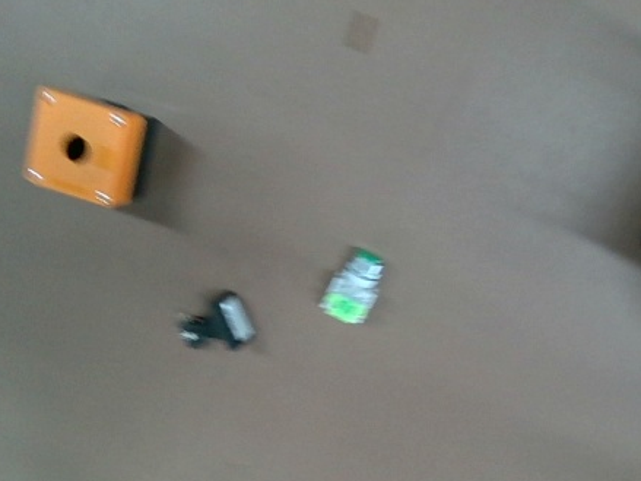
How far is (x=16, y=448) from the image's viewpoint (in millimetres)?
612

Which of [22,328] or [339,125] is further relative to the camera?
[22,328]

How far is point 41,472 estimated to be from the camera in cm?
61.5

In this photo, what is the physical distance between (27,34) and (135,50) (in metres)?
0.096

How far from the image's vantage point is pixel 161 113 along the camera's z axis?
1.732ft

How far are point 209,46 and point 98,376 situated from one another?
0.339 metres

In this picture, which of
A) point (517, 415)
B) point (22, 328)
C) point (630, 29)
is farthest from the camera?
point (22, 328)

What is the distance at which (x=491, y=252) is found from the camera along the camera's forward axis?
51.3 centimetres

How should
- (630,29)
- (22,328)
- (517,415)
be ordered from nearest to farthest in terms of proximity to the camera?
(630,29) → (517,415) → (22,328)

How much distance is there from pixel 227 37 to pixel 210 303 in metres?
0.240

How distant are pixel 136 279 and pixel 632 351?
0.483 metres

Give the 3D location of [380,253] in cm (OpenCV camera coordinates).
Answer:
(5.6, 1.3, 52.5)

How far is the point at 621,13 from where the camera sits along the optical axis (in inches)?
18.31

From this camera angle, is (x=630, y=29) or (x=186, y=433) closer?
(x=630, y=29)

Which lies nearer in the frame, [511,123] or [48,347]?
[511,123]

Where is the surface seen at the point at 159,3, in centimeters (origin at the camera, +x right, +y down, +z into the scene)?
(-13.5, -20.0, 51.1)

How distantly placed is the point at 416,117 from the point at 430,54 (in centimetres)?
5.3

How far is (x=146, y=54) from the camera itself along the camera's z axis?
1.708 ft

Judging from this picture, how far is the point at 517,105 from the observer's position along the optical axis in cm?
48.8

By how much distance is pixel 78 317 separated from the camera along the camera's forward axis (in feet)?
1.886

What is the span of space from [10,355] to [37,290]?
7.9 cm

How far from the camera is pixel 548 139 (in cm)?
49.0

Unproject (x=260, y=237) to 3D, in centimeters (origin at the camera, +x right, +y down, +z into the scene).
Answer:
(-5.5, -0.2, 53.7)
